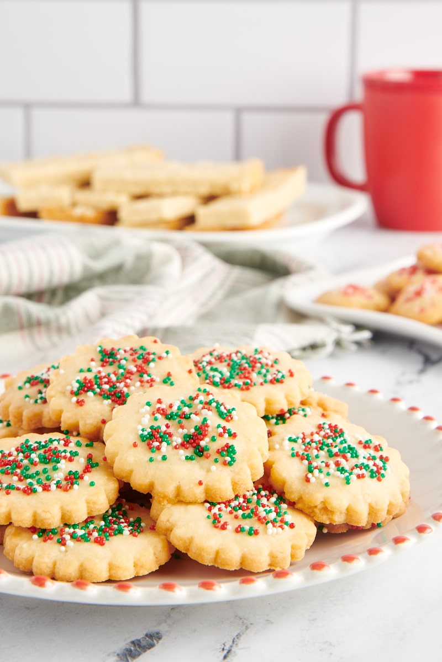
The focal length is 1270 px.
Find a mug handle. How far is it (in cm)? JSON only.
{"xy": [332, 147], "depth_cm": 90.9}
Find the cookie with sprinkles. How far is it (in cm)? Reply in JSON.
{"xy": [186, 443], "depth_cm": 45.3}
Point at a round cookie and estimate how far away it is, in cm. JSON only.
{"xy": [238, 530], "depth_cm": 43.8}
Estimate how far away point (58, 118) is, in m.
0.986
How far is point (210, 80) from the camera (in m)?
0.959
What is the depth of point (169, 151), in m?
0.988
